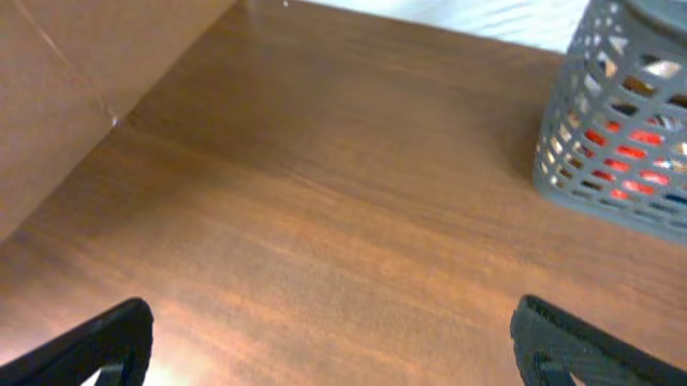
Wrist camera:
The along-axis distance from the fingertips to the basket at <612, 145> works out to 24.9 cm.
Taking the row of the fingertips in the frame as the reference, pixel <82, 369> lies below it.
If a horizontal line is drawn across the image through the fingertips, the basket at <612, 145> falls above it.
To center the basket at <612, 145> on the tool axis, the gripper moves 25.8 cm to the right and 3.2 cm down.
